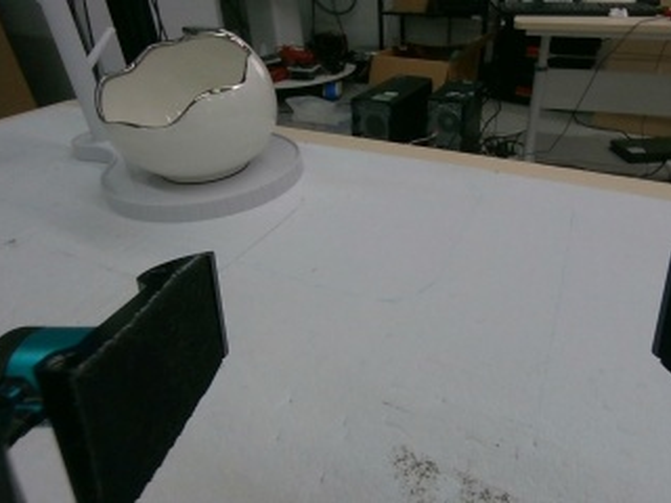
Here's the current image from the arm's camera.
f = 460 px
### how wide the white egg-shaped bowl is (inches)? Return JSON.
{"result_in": 5}

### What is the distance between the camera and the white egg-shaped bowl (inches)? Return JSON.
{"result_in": 15}

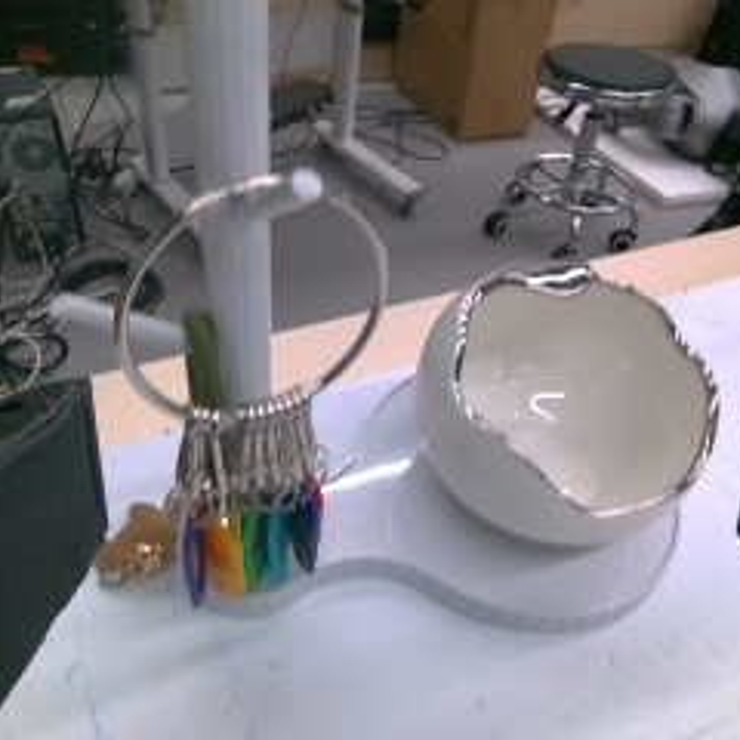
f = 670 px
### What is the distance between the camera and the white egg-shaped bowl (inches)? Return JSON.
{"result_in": 14}

